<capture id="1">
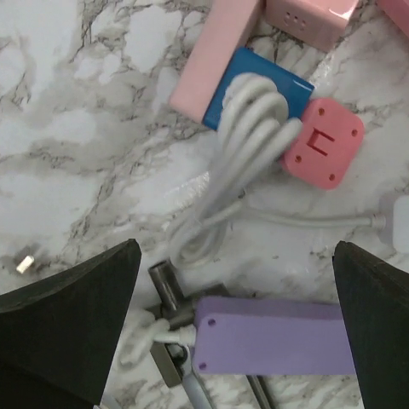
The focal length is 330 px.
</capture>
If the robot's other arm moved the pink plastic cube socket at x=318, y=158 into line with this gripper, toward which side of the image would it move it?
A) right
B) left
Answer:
B
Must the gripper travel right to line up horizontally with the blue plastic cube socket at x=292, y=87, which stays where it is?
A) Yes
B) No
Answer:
A
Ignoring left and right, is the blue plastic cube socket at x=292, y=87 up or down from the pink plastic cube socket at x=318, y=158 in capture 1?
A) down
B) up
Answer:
B
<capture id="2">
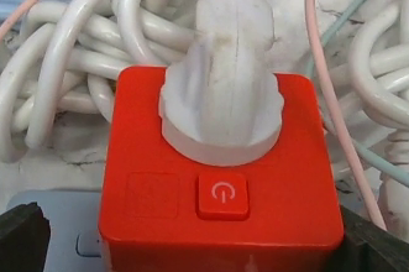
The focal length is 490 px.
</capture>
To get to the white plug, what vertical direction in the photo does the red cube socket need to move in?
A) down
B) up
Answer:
B
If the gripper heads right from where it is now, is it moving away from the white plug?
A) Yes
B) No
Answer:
B
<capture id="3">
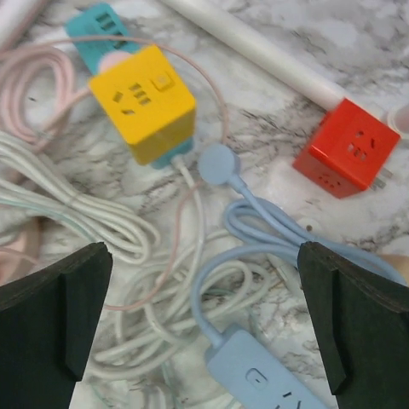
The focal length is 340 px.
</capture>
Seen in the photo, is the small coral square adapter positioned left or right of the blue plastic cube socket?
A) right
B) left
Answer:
A
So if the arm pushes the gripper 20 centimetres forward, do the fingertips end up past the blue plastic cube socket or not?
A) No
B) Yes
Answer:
A
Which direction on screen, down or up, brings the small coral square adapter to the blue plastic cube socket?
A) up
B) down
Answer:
A
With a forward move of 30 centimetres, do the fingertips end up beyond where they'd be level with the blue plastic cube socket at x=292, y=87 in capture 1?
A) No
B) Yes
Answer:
B
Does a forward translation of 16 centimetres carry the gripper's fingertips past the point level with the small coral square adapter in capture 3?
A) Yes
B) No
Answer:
A
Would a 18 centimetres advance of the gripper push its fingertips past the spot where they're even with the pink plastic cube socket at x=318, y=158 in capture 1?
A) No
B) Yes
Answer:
B
